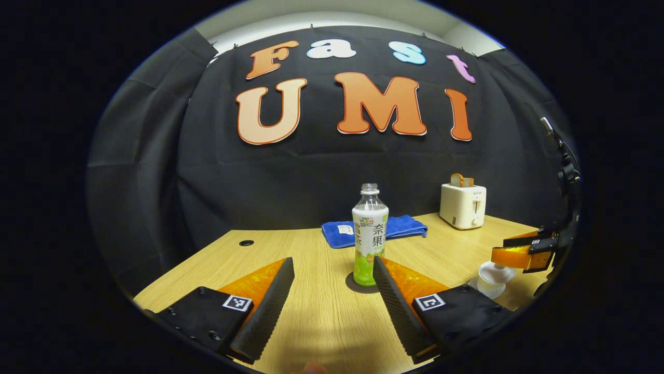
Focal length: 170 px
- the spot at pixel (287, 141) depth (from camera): 56.8 cm
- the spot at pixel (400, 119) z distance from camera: 57.7 cm
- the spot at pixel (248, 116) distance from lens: 53.7 cm
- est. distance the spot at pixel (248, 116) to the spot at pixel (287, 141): 21.4 cm
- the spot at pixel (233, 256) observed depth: 39.2 cm
